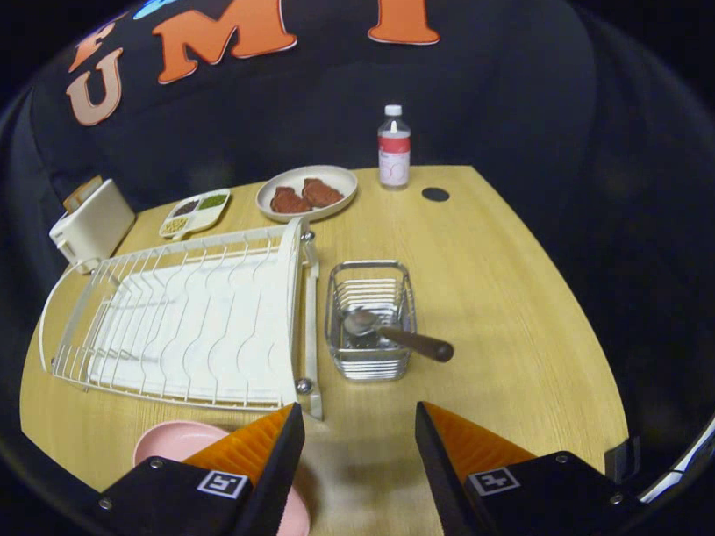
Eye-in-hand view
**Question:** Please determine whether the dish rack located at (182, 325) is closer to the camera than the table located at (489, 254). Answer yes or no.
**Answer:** yes

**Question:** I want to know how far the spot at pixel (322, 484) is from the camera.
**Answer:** 0.18 m

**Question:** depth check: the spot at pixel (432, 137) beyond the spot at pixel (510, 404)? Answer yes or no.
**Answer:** yes

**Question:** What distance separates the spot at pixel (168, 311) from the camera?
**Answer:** 0.34 m

